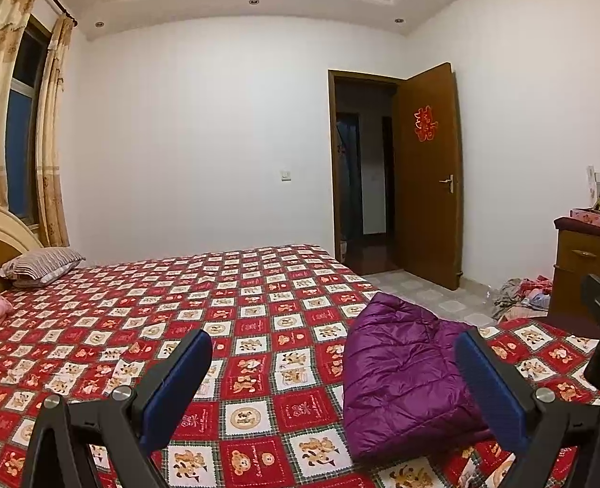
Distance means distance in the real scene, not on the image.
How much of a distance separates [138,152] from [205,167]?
62.9 cm

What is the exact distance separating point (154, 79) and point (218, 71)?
59.1cm

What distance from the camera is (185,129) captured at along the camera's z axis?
2236 mm

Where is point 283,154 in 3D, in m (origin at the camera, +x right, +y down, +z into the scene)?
(-0.154, -0.781, 2.508)

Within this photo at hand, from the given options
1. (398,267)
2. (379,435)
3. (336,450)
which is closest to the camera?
(379,435)

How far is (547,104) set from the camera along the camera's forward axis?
45.20 inches

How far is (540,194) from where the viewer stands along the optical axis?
136.7cm

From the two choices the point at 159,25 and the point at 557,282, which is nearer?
the point at 557,282

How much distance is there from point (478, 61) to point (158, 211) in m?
2.86

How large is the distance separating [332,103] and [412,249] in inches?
66.20

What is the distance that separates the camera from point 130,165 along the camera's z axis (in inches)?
84.29

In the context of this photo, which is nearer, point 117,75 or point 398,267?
point 117,75

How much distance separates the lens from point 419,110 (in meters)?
2.43

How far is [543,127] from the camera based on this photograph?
4.040 ft

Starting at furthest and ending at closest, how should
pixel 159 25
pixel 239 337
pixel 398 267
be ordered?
pixel 398 267 > pixel 159 25 > pixel 239 337

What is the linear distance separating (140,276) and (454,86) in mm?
2608

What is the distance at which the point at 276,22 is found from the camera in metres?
2.23

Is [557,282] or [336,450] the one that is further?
[557,282]

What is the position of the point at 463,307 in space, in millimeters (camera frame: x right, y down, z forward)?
(1255, 492, 1989)

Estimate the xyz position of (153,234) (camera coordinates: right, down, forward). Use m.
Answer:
(-1.260, -0.080, 2.293)

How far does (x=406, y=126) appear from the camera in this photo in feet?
8.82

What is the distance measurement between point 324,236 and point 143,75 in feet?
7.52

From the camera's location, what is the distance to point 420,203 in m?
2.68
